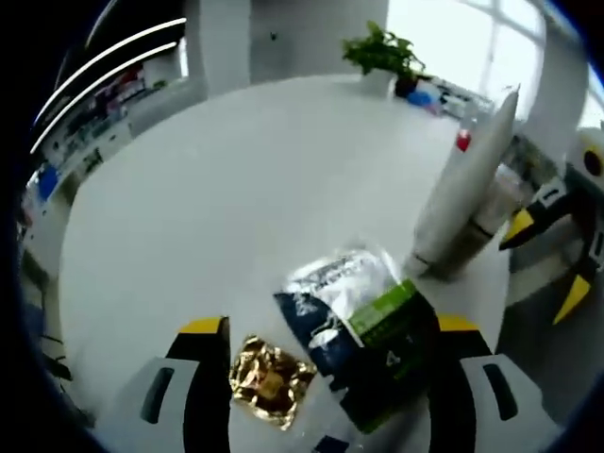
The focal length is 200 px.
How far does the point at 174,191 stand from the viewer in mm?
254

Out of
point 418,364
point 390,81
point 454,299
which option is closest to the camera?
point 418,364

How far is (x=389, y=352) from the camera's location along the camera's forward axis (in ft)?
0.442

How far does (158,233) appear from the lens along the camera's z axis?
0.201 meters

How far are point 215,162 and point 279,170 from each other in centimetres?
12.7

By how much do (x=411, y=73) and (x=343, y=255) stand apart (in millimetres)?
951

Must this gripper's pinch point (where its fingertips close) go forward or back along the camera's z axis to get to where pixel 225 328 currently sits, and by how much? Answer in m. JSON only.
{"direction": "back", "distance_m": 0.037}

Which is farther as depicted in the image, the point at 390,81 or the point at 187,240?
the point at 390,81

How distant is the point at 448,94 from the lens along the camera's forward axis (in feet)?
2.798

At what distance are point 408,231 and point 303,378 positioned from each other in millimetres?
188

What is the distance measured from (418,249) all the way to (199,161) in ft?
1.225

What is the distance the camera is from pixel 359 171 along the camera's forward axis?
291mm

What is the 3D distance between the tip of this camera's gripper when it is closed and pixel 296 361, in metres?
0.053

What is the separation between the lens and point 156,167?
30.6cm

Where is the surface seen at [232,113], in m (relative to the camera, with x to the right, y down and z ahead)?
(-0.269, -0.357, 0.484)

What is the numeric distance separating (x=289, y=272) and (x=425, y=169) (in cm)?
29.4

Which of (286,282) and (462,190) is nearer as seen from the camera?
(462,190)

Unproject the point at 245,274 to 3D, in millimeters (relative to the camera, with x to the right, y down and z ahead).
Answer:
(-72, 40, 179)

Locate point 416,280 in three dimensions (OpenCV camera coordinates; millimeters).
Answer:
(94, 48, 180)

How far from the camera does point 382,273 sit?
0.598 ft

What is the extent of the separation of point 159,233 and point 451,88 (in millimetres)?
1732

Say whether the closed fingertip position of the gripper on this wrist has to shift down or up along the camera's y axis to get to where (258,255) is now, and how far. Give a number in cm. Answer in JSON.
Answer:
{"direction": "up", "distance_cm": 2.8}

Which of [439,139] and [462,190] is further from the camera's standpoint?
[439,139]

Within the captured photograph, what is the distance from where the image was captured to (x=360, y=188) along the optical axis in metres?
0.264

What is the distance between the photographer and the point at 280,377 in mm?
123

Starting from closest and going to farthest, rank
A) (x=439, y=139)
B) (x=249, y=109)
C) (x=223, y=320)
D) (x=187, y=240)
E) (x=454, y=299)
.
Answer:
1. (x=223, y=320)
2. (x=454, y=299)
3. (x=187, y=240)
4. (x=439, y=139)
5. (x=249, y=109)

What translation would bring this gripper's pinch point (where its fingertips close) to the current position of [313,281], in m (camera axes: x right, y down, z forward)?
(-0.005, -0.006, 0.052)
